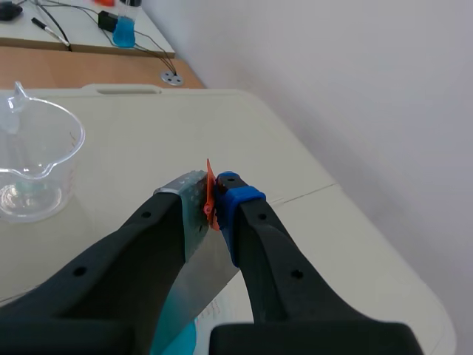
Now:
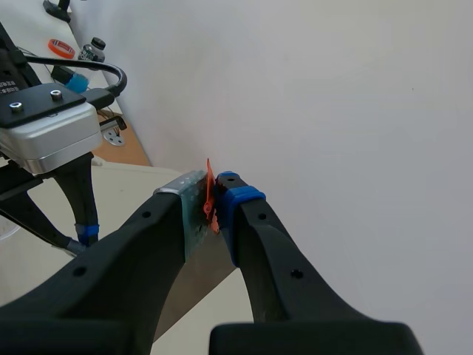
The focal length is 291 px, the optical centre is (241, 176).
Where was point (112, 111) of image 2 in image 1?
[164, 51]
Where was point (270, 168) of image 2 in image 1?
[352, 67]
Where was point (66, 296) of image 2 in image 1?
on the gripper
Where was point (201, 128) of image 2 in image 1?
[260, 42]
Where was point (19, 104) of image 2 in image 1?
out of view
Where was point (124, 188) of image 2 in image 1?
[189, 113]
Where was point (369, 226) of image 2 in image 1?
out of view
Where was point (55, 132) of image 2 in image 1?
out of view
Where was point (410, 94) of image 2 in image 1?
out of view
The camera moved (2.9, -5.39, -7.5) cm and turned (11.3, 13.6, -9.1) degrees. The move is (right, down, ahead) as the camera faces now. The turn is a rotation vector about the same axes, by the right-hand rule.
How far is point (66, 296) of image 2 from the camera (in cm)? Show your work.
Same point in image 1: it moves with the camera, so can't triangulate
Depth by eye ≈ 5.6 cm
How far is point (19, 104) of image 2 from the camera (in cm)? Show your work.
Same point in image 1: out of view, so can't triangulate
Depth by eye ≈ 16.2 cm
